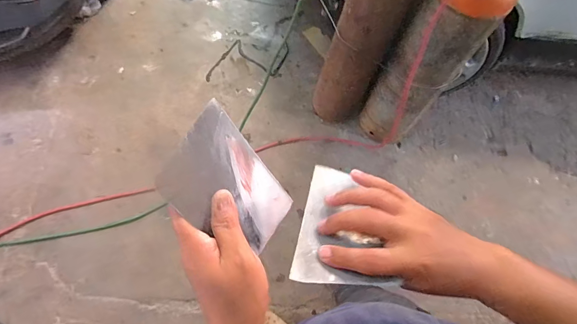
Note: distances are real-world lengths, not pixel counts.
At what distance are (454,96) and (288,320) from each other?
1367mm

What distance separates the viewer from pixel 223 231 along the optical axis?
28.6 cm

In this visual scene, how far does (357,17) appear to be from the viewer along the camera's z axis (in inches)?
46.62

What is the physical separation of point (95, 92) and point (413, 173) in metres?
1.632

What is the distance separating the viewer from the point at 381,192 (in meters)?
0.338

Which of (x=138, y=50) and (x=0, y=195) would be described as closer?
(x=0, y=195)

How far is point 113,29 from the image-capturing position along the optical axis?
6.015 ft

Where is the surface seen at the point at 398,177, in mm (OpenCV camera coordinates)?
(553, 79, 1772)

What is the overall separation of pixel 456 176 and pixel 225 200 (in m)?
1.755

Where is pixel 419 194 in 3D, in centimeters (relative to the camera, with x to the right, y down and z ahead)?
(65.8, 16.2, 177.3)

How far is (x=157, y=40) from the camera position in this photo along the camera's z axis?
1840 millimetres

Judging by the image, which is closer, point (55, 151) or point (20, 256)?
point (20, 256)

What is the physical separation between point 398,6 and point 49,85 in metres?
1.609

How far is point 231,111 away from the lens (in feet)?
5.719

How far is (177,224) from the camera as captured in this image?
27.8 centimetres

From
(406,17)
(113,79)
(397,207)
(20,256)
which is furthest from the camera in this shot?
(113,79)

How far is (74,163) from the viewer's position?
1555mm

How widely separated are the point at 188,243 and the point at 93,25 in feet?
6.486

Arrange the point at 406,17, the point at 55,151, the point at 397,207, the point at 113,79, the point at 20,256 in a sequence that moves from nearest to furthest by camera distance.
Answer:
the point at 397,207
the point at 406,17
the point at 20,256
the point at 55,151
the point at 113,79

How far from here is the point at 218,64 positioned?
180.0cm

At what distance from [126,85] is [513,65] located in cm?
199.0

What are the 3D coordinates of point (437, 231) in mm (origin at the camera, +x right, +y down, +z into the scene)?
(134, 63, 319)

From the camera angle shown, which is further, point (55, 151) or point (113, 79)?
point (113, 79)
